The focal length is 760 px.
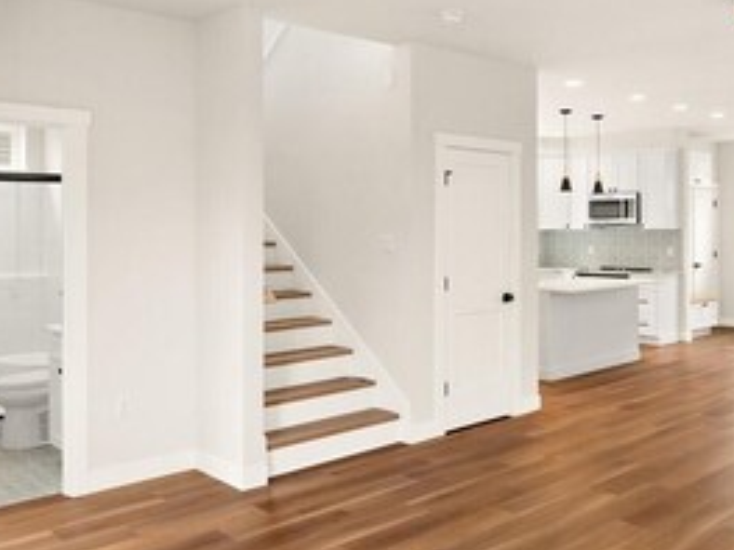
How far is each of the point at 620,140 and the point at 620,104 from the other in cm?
275

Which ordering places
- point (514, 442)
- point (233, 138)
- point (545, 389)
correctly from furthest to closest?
point (545, 389)
point (514, 442)
point (233, 138)

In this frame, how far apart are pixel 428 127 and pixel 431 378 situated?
5.83 feet

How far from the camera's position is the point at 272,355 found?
5472mm

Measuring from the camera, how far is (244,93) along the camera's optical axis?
4417 millimetres

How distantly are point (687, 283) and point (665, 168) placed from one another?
157 cm

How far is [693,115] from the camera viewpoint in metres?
8.66

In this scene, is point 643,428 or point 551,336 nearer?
point 643,428

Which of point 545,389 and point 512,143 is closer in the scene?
point 512,143

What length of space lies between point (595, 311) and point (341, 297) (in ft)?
11.6

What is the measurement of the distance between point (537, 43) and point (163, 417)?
353 cm

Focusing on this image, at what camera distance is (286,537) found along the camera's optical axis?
3.70 m

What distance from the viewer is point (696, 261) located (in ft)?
34.3

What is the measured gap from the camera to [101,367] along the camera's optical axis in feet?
14.5

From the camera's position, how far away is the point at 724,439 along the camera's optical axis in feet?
17.0

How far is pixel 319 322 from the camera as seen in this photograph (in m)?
5.70

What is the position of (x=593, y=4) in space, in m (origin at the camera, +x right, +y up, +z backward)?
(1.33, 1.58, -4.34)

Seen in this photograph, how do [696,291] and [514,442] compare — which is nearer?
[514,442]

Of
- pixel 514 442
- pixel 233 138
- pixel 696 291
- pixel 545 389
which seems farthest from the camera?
pixel 696 291

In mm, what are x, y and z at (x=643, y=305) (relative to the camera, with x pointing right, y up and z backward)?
(3752, -409, -10014)

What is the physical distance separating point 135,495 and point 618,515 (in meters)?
2.63

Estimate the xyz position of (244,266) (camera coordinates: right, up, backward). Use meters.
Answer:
(-0.69, 0.05, -4.41)

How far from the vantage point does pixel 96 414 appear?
4.40 metres
